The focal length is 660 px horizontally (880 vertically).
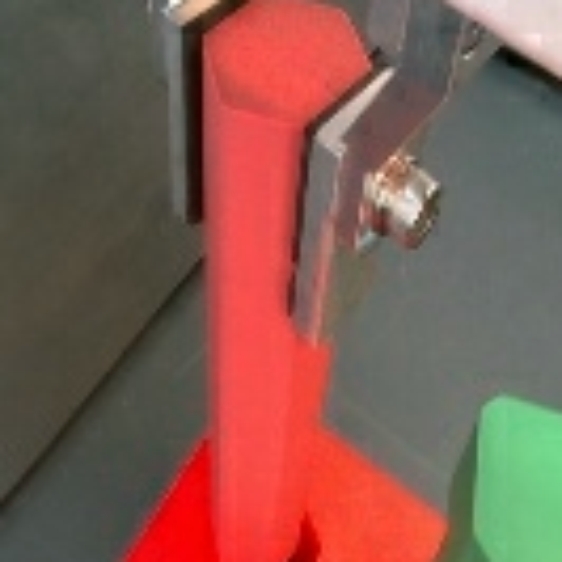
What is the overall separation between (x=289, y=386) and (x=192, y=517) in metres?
0.099

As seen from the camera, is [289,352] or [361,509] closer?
[289,352]

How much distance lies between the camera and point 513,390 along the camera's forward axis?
1.126 ft

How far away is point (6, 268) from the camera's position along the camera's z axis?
0.292m

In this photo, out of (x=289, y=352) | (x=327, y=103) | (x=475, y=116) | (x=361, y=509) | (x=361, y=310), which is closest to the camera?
(x=327, y=103)

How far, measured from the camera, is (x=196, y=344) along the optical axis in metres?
0.344

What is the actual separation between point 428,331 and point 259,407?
20.9cm

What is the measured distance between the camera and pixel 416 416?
0.331 meters

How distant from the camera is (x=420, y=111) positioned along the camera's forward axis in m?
0.107

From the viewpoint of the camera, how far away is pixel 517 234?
40.0cm

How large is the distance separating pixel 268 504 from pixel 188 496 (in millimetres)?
64

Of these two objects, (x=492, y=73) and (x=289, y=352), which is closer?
(x=289, y=352)

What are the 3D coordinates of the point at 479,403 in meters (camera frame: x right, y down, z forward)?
(0.099, 0.047, 0.337)

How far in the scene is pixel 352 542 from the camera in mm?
241

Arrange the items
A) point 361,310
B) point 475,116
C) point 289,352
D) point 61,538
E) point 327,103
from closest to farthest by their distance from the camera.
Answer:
point 327,103
point 289,352
point 61,538
point 361,310
point 475,116

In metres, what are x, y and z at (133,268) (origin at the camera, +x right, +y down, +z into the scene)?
(-0.075, -0.005, 0.336)

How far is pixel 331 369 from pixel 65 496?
14.0 centimetres

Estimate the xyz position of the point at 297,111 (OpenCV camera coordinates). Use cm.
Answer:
(0.3, -2.2, 12.1)

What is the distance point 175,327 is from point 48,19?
128 mm

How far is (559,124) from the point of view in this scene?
1.492 feet

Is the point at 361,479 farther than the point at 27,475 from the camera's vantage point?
No

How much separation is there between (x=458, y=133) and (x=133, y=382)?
0.246 metres

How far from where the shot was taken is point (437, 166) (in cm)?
42.6
